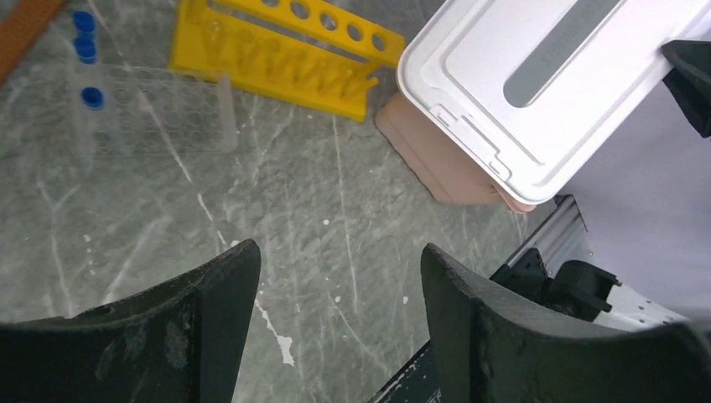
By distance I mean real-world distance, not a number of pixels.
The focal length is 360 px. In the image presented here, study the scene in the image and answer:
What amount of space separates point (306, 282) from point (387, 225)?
139mm

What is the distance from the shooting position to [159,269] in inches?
13.53

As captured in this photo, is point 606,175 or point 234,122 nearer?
point 234,122

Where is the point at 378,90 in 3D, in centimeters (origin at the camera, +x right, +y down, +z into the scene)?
(3.4, -16.0, 51.1)

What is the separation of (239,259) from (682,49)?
43.5cm

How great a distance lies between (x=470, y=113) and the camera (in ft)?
1.17

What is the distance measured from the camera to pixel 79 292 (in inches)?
12.17

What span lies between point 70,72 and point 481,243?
1.864 ft

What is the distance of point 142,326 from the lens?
0.216 feet

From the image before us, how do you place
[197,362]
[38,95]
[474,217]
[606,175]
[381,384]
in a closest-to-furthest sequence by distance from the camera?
[197,362] < [38,95] < [381,384] < [474,217] < [606,175]

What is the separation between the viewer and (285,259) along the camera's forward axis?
1.351 feet

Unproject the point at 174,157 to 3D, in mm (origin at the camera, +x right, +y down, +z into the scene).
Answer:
(-180, -46, 360)

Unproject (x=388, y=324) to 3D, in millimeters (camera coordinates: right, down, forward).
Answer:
(45, 159, 478)

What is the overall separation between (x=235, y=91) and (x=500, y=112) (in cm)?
28.3

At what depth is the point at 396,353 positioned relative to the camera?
480mm

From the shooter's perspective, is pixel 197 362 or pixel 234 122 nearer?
pixel 197 362

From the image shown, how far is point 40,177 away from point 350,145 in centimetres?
31.7

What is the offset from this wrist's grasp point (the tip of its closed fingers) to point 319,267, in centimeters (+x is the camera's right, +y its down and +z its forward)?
(-3.6, 5.9, 28.5)

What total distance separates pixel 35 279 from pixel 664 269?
3.146 feet

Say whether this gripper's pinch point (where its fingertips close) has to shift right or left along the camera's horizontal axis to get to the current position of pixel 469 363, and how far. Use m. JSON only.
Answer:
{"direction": "right", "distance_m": 0.033}

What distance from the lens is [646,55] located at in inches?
13.73

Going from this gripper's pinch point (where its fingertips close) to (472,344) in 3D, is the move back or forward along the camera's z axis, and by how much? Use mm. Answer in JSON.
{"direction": "back", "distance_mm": 66}

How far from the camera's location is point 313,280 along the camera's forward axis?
0.43m

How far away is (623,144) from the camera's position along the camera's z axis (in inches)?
25.50

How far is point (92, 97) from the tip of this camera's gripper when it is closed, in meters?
0.24

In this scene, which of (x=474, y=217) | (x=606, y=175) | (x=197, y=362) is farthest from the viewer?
(x=606, y=175)
